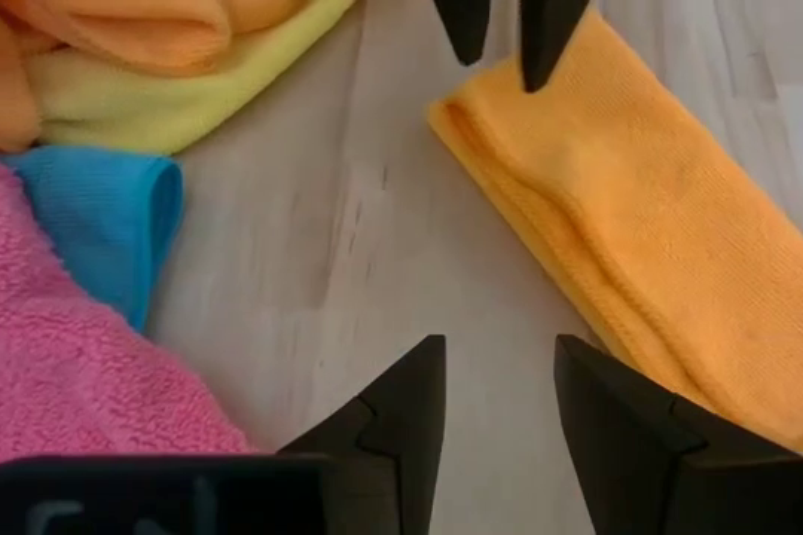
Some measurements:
Operator: Is the orange towel @ 156,36 close enough for the gripper's fingertips, given they can travel 40 cm at most?
Robot: Yes.
Operator: Is the pink towel @ 94,394 to the right of the tool center point of the end effector?
Robot: No.
Operator: down or up in the image to keep the gripper away from the pink towel @ 94,394?
Robot: up
